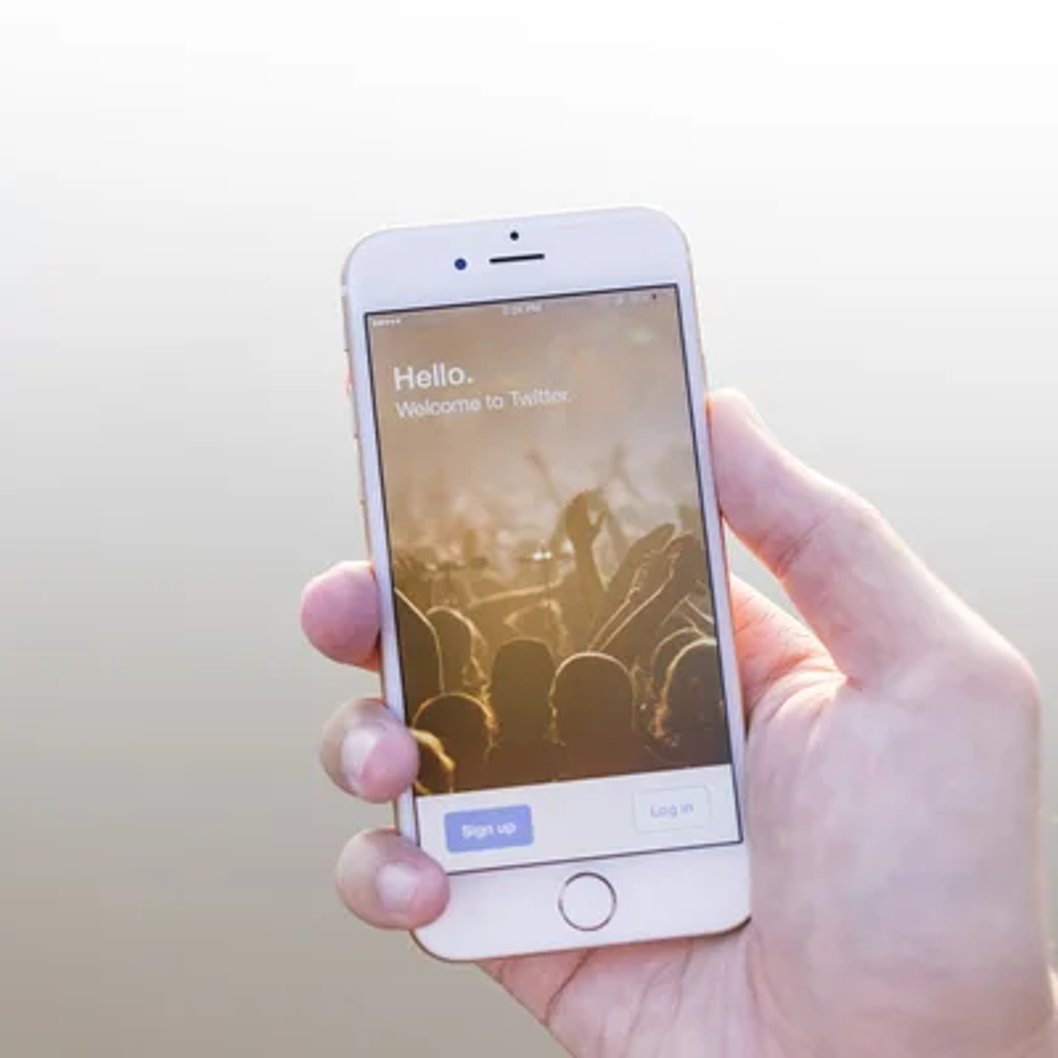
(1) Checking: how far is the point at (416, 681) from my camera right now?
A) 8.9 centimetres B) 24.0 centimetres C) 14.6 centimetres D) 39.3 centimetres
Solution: D)
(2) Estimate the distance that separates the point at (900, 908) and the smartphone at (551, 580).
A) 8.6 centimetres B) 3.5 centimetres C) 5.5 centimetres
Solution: A)
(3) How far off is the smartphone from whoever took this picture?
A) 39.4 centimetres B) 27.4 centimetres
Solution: A)
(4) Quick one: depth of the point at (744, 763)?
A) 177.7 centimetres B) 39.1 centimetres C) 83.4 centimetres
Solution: B)
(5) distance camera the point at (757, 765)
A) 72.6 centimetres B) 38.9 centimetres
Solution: B)
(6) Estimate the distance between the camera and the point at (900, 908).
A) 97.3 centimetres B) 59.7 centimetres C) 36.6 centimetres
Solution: C)
